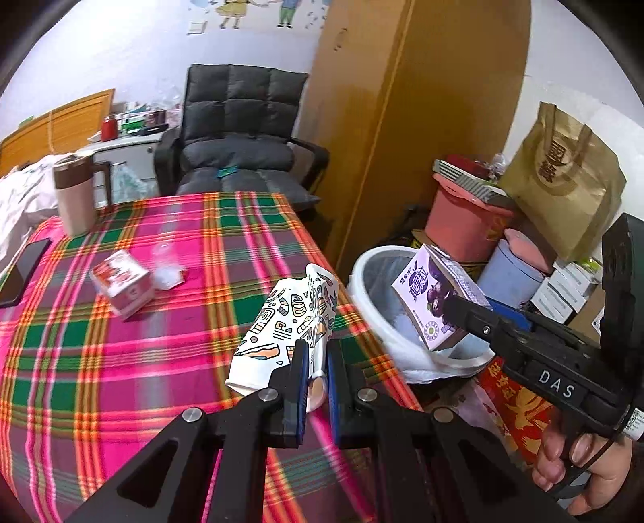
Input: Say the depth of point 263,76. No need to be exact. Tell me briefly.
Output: Seen from the camera, point 263,76 lies at a depth of 0.60 metres.
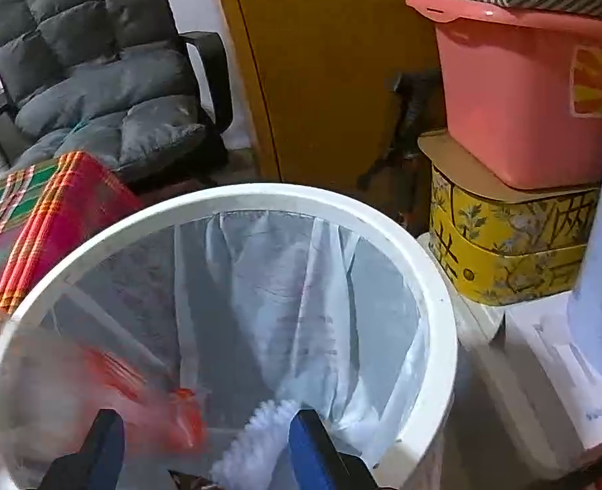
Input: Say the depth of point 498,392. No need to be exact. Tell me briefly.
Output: Seen from the camera, point 498,392 lies at a depth of 0.43 metres.
